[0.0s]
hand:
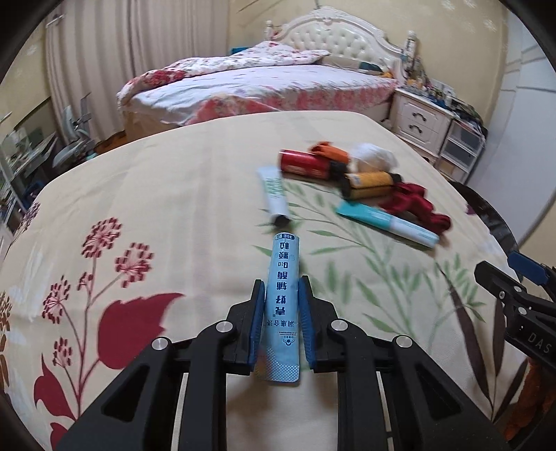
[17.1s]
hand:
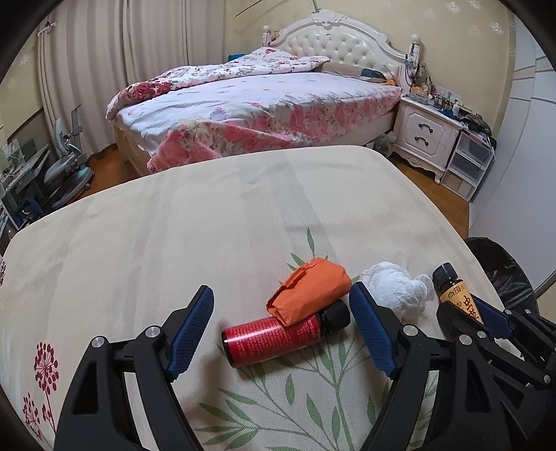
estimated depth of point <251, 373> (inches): 4.0
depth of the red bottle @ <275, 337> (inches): 3.9
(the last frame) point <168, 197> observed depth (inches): 8.2
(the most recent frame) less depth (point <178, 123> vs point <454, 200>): point <178, 123>
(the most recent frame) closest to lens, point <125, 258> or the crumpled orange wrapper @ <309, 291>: crumpled orange wrapper @ <309, 291>
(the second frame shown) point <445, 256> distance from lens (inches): 6.0
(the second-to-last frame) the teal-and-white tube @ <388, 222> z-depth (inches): 6.4
